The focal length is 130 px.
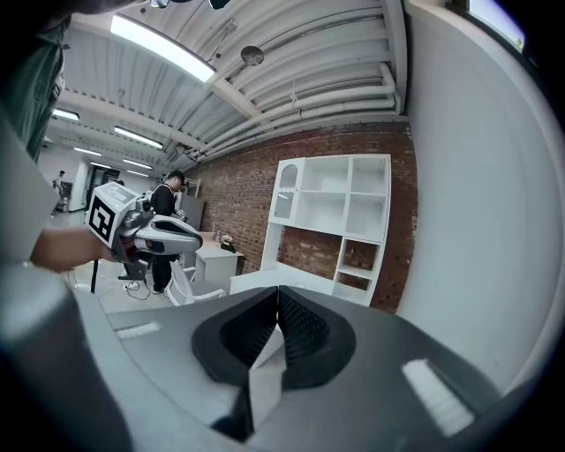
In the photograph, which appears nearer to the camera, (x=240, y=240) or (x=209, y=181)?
(x=240, y=240)

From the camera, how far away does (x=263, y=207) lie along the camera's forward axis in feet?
6.210

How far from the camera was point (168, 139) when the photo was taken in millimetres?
2645

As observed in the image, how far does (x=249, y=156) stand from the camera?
222.6 centimetres

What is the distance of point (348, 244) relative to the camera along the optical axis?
1.222 meters

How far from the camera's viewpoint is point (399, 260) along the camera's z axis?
947 mm

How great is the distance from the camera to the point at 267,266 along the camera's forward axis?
1448 mm

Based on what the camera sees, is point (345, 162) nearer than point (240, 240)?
Yes

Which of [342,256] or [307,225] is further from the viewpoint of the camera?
[307,225]

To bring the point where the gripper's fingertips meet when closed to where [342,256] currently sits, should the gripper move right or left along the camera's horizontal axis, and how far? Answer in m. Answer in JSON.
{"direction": "right", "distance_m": 0.538}

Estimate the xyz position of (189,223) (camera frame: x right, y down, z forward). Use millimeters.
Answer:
(-1958, 77, 2601)

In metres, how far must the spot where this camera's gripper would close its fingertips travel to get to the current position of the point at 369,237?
1.009

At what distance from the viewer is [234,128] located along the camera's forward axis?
1804 mm

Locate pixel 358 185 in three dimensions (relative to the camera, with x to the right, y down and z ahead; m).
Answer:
(0.756, -0.329, 1.157)

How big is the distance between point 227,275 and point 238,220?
0.891m

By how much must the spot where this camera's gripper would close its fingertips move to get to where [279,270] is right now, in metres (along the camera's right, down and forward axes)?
(0.004, 0.527, 1.387)

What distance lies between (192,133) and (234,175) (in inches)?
68.58

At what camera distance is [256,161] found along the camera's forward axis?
6.901ft

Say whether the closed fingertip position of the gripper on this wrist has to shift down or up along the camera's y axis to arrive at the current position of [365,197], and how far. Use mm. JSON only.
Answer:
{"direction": "up", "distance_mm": 236}

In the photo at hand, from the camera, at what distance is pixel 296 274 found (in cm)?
138.9

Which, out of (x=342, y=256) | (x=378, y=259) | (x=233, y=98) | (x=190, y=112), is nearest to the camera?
(x=378, y=259)

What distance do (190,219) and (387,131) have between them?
360.5 centimetres

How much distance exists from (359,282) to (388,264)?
32.3cm

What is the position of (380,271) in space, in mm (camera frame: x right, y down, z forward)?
(935, 474, 1026)

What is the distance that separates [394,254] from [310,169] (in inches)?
45.19

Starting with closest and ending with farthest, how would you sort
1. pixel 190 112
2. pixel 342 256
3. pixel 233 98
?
1. pixel 342 256
2. pixel 233 98
3. pixel 190 112

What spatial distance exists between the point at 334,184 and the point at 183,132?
11.514ft
